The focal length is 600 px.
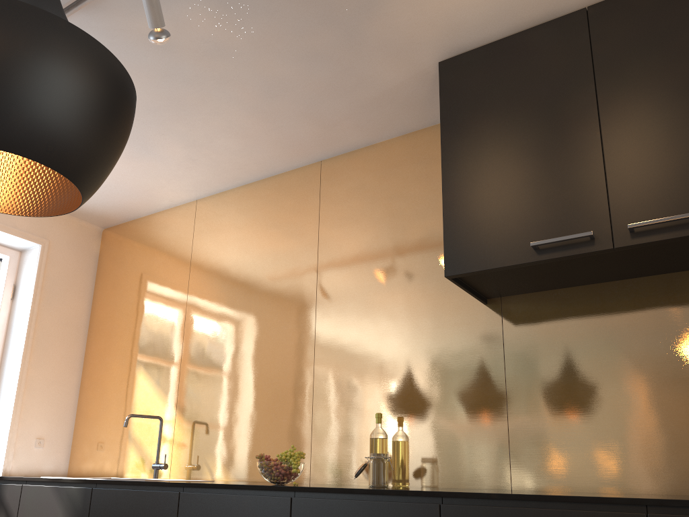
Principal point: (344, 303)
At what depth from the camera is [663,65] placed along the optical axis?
2190mm

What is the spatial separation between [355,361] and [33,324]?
2.46 meters

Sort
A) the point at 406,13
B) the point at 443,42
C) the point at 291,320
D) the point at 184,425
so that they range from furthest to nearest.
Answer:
the point at 184,425 > the point at 291,320 > the point at 443,42 > the point at 406,13

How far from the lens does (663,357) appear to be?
7.80 feet

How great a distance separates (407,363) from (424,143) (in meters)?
1.21

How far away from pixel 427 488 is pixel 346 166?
75.6 inches

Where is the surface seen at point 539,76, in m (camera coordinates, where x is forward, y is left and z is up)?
(2.45, -0.81, 0.93)

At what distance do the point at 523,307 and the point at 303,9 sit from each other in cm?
161

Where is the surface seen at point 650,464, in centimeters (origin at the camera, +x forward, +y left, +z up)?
(231, -119, -63)

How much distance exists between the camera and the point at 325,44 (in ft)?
8.77

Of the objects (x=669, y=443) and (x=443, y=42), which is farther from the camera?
(x=443, y=42)

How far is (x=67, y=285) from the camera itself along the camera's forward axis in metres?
4.45

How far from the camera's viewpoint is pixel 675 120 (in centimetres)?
212

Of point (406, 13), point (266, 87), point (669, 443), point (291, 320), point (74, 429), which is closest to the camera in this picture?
point (669, 443)

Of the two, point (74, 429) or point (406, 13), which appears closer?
point (406, 13)

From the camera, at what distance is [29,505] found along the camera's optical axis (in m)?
3.23

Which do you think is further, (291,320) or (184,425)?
(184,425)

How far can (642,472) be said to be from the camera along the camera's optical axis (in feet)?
7.61

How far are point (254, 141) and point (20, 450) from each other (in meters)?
2.59

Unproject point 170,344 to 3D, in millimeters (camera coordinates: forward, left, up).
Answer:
(3992, 1167, -275)

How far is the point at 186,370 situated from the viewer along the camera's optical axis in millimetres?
3850

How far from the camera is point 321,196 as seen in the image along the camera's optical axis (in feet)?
11.8

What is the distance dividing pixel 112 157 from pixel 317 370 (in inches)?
90.1
